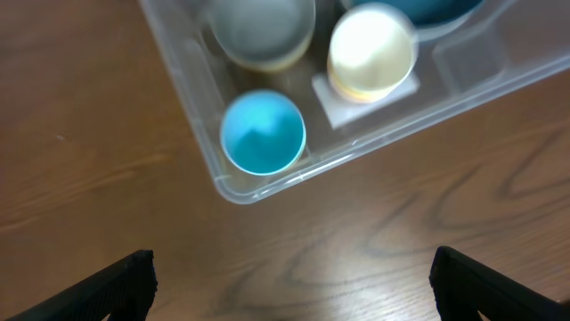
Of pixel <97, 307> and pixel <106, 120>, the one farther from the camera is pixel <106, 120>.
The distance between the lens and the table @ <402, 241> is 38.0 centimeters.
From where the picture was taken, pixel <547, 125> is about 37.1 centimeters away.
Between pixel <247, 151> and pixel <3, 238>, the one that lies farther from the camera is pixel <3, 238>.
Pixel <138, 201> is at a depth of 40.5 centimeters.
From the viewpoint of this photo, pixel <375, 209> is 38.3 centimeters away.
